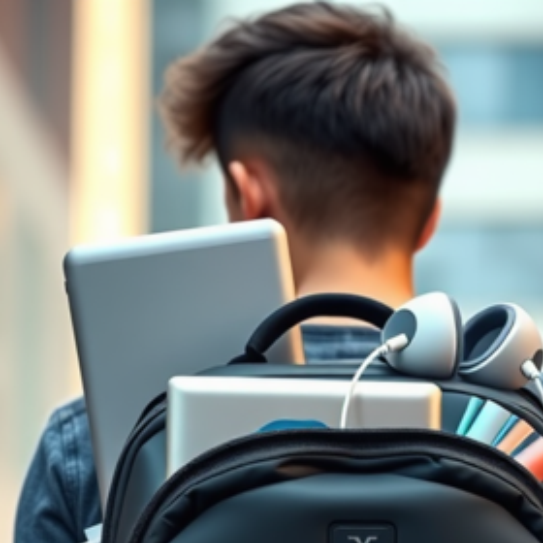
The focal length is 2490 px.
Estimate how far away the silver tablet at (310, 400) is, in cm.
220.1
